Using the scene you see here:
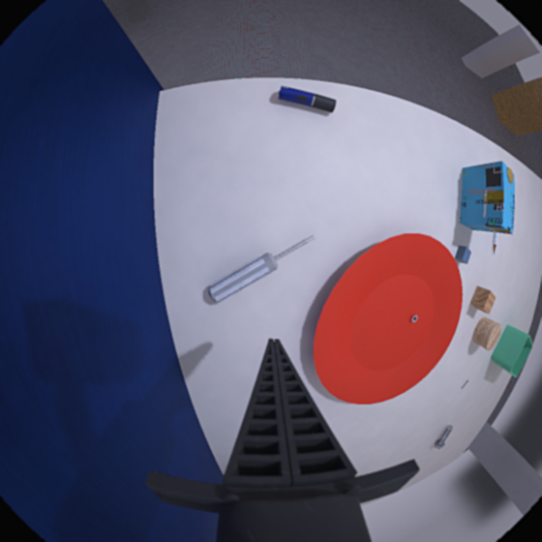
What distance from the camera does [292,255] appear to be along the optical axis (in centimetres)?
23.8

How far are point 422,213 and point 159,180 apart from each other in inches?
13.08

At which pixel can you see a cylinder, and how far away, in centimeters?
(487, 333), 26.1 centimeters

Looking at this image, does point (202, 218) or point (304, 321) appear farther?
point (304, 321)

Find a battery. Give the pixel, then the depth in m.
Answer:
(307, 99), 0.187 m

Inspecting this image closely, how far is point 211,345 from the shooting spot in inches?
9.91

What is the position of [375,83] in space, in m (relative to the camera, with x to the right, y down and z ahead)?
(0.638, -1.148, 0.883)

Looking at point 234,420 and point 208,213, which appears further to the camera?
point 234,420

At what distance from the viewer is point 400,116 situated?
21.0 cm

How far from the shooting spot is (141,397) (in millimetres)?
147

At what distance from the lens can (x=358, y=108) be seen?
0.678ft

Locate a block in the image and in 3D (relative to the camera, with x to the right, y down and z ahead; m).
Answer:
[463, 255], at (0.291, -0.024, 0.241)

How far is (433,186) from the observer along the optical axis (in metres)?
0.233

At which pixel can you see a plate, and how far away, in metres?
[379,323], 0.261 metres

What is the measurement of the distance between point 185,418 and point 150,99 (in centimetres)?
39.5

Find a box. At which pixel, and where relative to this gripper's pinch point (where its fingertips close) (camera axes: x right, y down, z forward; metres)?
(488,198), offset (0.302, -0.150, 0.041)

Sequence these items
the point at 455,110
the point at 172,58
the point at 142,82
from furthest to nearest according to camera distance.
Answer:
1. the point at 455,110
2. the point at 172,58
3. the point at 142,82

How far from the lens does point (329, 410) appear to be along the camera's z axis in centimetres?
29.1

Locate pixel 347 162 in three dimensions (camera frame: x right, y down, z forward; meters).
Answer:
(0.089, -0.126, 0.221)

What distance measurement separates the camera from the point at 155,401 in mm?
168

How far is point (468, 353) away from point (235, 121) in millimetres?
587

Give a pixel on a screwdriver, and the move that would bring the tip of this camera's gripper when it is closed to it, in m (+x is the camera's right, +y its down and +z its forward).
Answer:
(248, 274), offset (-0.024, -0.045, 0.072)

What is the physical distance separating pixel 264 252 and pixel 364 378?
231 millimetres
